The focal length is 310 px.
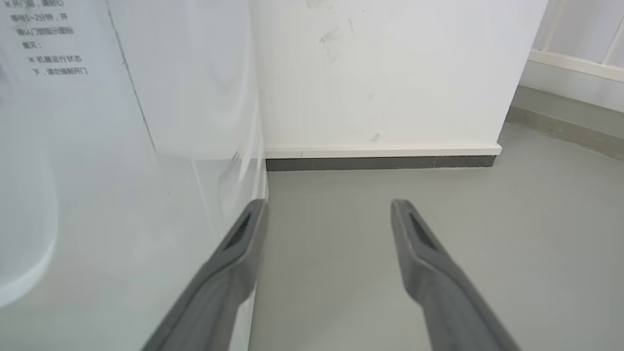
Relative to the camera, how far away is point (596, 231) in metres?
0.706

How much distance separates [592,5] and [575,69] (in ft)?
0.730

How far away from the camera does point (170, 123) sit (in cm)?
23.2

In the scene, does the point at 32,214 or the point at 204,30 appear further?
the point at 204,30

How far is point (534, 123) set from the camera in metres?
1.141

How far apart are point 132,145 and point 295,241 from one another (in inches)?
21.42

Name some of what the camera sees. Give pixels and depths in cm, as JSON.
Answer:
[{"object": "white wall", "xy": [396, 50], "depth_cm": 75.5}]

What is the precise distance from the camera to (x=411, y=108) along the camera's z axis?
833 millimetres

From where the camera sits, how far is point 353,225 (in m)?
0.749

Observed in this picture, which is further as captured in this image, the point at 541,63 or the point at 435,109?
the point at 541,63

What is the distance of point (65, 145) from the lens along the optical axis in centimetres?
19.9

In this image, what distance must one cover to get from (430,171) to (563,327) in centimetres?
51.5

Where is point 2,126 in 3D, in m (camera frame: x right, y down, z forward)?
(-0.211, -0.034, 0.212)

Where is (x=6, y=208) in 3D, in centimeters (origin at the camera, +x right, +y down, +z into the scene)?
(-25.3, 2.7, 25.5)

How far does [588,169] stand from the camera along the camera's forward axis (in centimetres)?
92.1

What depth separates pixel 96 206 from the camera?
0.750 feet

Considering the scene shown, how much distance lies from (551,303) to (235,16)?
77.0 centimetres

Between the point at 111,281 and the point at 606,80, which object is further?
the point at 606,80
